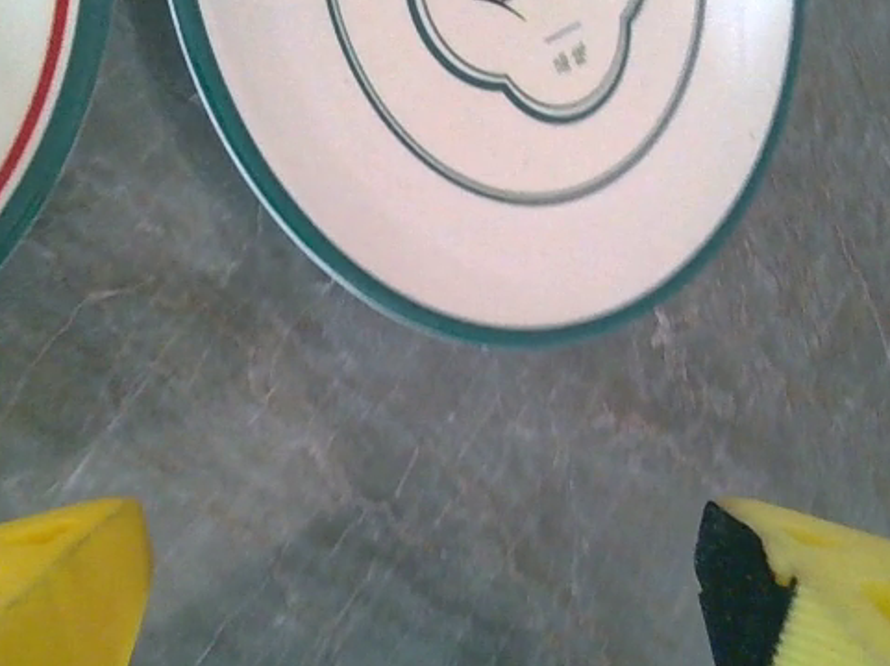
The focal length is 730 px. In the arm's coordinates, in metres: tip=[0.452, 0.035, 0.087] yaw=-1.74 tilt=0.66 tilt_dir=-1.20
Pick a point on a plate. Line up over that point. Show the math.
Plate: pixel (493, 52)
Going straight down, the gripper lands at: (229, 399)
Gap right in the image ≈ 0.066 m
Gap up in the image ≈ 0.075 m
Image right, in the arm's axes = (cos(yaw), sin(yaw)) = (cos(-1.74), sin(-1.74)) = (-0.168, -0.986)
Image up, in the arm's axes = (-sin(yaw), cos(yaw)) = (0.986, -0.168)
Move = gap right · image right + gap up · image up = 0.066 · (-0.168, -0.986) + 0.075 · (0.986, -0.168) = (0.063, -0.078) m
New position = tip + move = (0.452, 0.035) + (0.063, -0.078) = (0.515, -0.043) m
Length of the move = √(0.063² + (-0.078)²) = 0.100 m
Lined up already (within 0.02 m)? 0.100 ≥ 0.02, so no
